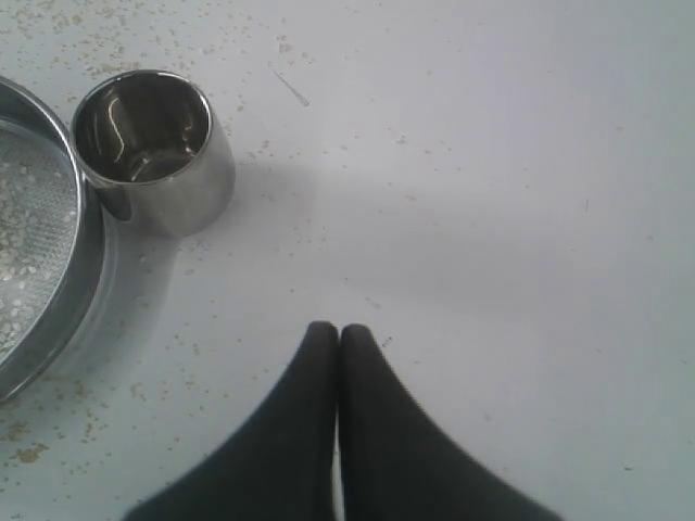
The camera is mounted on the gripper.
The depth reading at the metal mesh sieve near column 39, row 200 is 34 cm.
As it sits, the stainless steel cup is 8 cm tall.
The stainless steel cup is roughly 7 cm across.
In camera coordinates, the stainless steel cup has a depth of 33 cm.
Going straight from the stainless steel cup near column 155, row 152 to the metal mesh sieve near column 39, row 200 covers 8 cm.
